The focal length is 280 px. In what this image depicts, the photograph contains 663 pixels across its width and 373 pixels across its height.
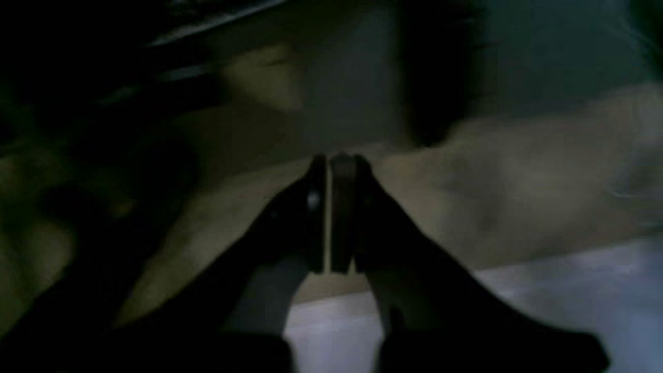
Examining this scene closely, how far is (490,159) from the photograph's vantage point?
0.610 feet

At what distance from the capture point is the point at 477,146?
18.5cm

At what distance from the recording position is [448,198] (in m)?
0.193

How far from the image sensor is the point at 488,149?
0.185 meters
